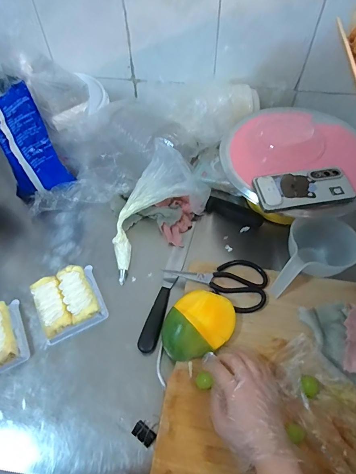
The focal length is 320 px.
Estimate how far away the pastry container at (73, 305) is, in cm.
57.9
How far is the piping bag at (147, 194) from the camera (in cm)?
62.1
